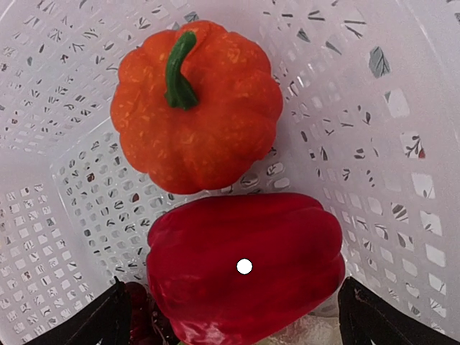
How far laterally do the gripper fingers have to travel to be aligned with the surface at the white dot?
Right 0.4 centimeters.
